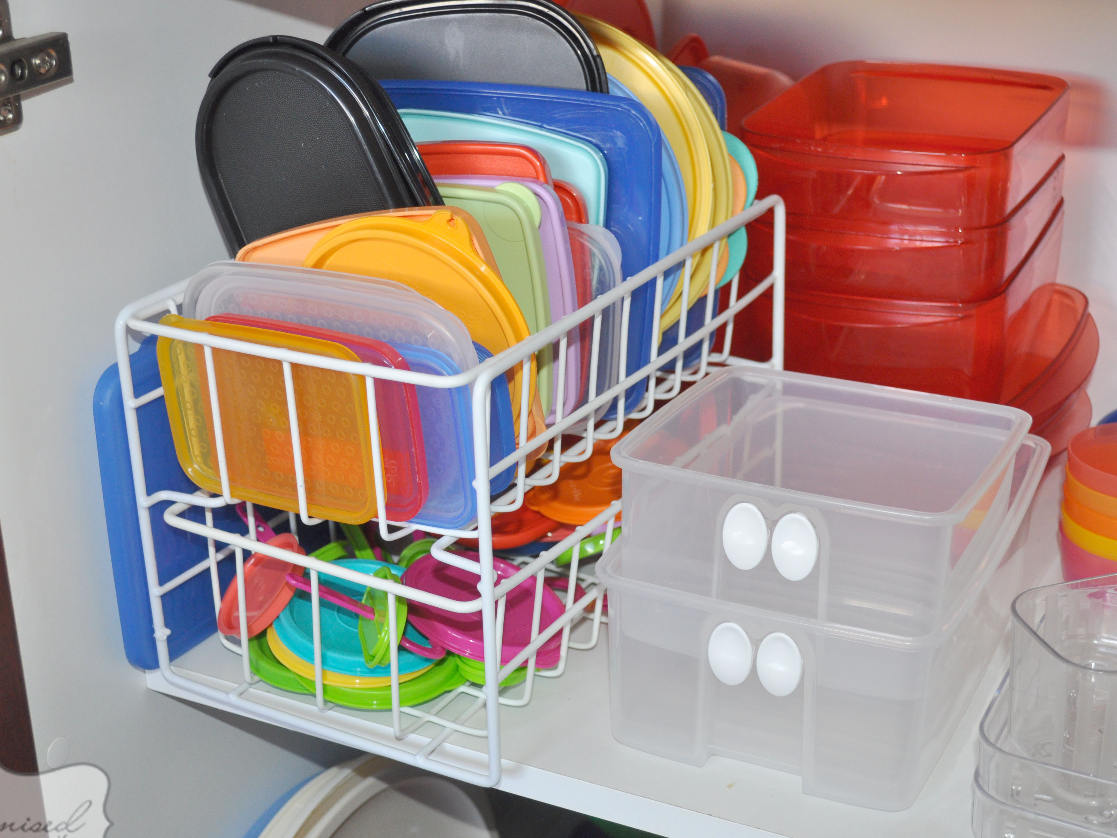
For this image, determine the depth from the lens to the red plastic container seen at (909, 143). about 1111 millimeters
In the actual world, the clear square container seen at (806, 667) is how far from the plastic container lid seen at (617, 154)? about 275 millimeters
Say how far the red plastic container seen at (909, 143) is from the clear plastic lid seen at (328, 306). about 468 millimeters
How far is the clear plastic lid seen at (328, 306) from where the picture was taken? about 809 millimeters
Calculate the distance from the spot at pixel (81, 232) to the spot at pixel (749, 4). about 570 millimeters
